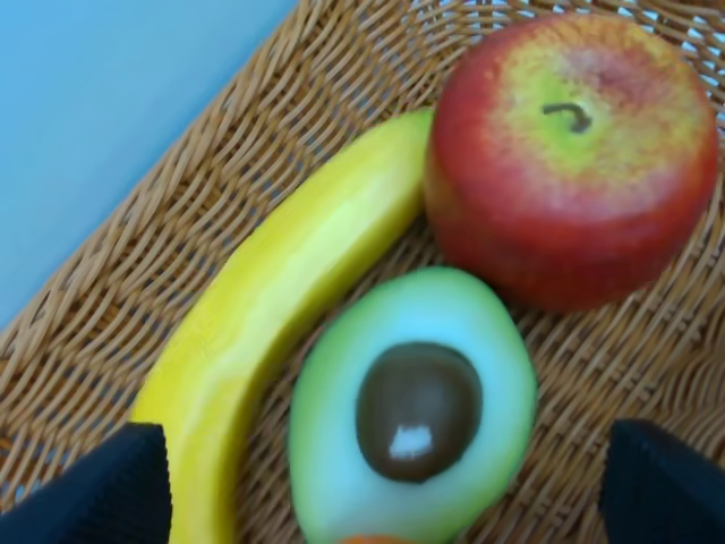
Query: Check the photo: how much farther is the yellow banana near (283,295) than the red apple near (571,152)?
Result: approximately 0.033 m
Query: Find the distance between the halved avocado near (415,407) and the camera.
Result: approximately 0.161 m
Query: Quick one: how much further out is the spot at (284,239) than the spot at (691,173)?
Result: approximately 0.036 m
